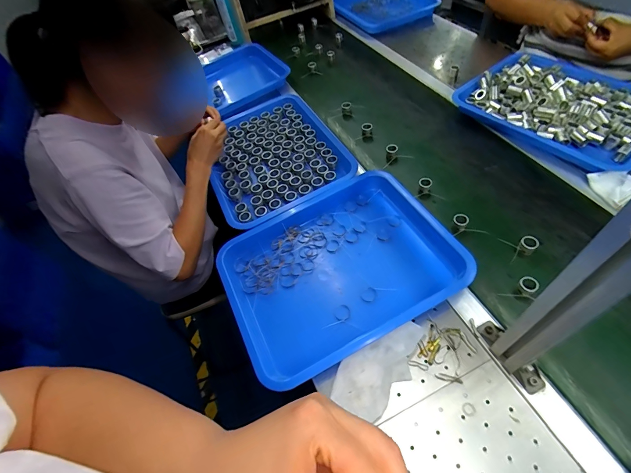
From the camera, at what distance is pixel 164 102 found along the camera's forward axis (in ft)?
2.934

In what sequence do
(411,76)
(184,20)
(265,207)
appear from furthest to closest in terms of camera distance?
(184,20) → (411,76) → (265,207)

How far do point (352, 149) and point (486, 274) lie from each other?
394 millimetres

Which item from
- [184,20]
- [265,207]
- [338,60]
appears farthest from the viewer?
[184,20]

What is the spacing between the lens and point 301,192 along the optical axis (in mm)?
670

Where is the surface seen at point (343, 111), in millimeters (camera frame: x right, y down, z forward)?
(71, -316, 813)

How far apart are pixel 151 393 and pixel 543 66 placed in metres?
0.978

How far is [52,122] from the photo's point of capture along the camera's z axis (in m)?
0.535

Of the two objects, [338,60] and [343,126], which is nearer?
[343,126]

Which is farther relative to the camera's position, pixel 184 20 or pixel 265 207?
pixel 184 20

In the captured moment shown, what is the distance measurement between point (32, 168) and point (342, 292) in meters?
0.565

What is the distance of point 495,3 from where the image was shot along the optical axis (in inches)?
35.34

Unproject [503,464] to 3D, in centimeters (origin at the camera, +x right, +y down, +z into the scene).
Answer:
(23.0, 27.8, 39.4)

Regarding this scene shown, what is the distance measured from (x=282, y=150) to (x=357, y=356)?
48.1 cm

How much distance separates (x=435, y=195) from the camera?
0.646m

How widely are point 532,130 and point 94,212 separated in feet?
2.792

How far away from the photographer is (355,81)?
91.6cm

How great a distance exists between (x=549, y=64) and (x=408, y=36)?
1.632ft

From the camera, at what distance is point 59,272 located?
142.9cm

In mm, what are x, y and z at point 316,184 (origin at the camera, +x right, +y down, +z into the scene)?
(2, -108, 672)

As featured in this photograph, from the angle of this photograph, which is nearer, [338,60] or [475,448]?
[475,448]

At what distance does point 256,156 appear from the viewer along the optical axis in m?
0.742

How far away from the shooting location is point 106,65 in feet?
2.302
